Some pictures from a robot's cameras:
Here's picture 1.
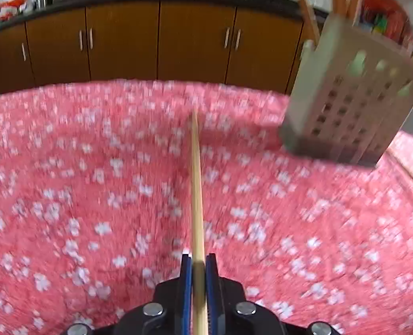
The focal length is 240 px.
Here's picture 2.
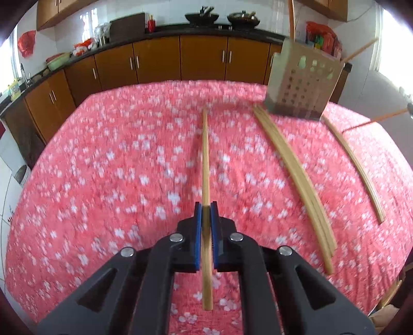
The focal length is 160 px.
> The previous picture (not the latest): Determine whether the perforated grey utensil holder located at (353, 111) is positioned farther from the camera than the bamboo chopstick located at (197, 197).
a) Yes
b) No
a) Yes
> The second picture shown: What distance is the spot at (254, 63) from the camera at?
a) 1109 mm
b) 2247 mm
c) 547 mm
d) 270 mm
a) 1109 mm
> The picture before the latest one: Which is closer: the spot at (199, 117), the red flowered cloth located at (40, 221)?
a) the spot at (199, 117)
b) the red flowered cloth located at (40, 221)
b) the red flowered cloth located at (40, 221)
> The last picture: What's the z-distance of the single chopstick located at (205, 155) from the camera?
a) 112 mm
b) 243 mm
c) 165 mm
c) 165 mm
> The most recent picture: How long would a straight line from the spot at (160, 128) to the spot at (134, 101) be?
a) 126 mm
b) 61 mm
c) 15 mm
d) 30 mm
a) 126 mm
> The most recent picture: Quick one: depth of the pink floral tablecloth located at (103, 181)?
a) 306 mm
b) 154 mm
b) 154 mm
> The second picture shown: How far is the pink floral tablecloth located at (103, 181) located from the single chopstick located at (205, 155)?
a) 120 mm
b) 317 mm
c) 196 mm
a) 120 mm
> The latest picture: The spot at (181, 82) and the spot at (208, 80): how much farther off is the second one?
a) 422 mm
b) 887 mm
b) 887 mm
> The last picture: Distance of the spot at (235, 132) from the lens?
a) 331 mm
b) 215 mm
b) 215 mm
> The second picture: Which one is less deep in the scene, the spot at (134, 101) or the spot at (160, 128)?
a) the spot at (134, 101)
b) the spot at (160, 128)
b) the spot at (160, 128)
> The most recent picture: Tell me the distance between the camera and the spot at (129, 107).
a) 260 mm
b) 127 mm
a) 260 mm
